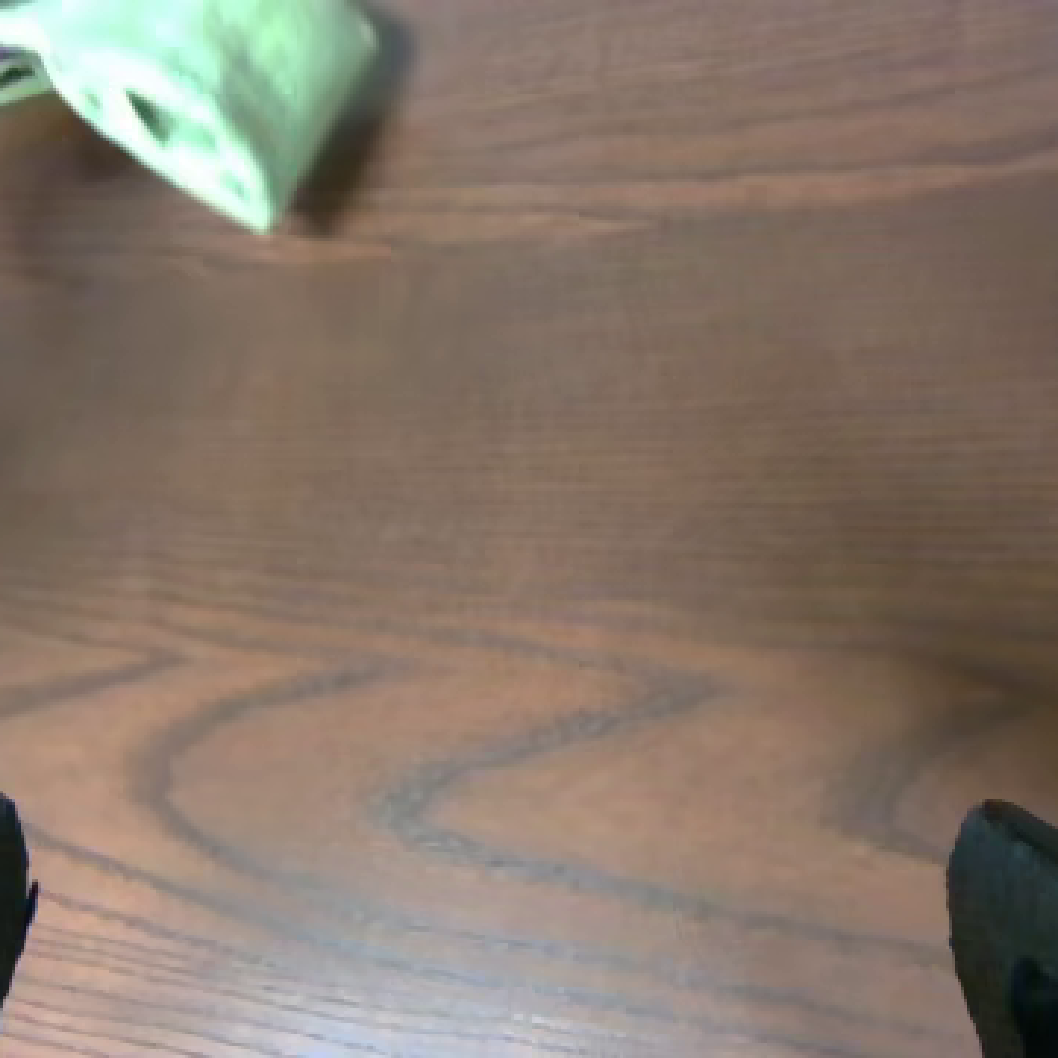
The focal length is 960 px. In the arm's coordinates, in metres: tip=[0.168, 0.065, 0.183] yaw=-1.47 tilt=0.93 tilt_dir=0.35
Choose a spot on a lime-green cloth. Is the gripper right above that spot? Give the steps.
Lime-green cloth: pixel (213, 83)
Where the gripper would land: (702, 951)
Offset right in the image ≈ -0.139 m
Offset up in the image ≈ 0.289 m
Image right, in the arm's axes = (cos(yaw), sin(yaw)) = (cos(-1.47), sin(-1.47)) = (0.101, -0.995)
Image up, in the arm's axes = (-sin(yaw), cos(yaw)) = (0.995, 0.101)
Move = offset right × image right + offset up × image up = -0.139 × (0.101, -0.995) + 0.289 × (0.995, 0.101) = (0.274, 0.167) m
Target = tip + move = (0.168, 0.065) + (0.274, 0.167) = (0.442, 0.232) m
Distance to move = √(0.274² + 0.167²) = 0.321 m
Lined up (within 0.02 m)? 0.321 ≥ 0.02, so no
